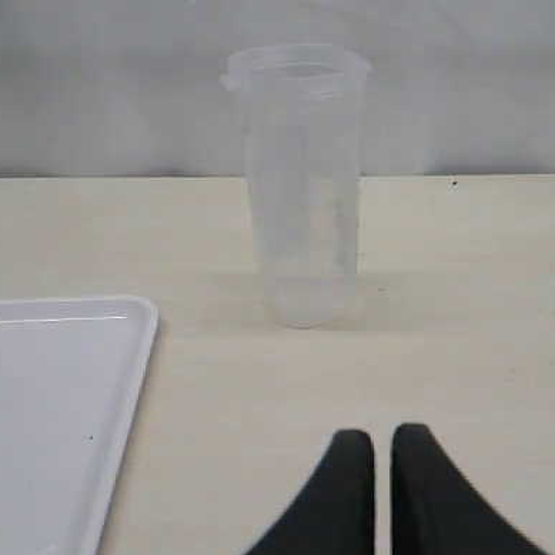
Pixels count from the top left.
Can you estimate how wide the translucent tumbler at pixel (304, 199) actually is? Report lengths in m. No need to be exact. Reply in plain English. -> The real width of the translucent tumbler at pixel (304, 199) is roughly 0.07 m.
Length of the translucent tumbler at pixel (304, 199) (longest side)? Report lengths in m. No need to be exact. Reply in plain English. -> The physical length of the translucent tumbler at pixel (304, 199) comes to roughly 0.19 m.
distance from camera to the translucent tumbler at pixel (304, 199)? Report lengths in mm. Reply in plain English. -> The z-distance from the camera to the translucent tumbler at pixel (304, 199) is 439 mm.
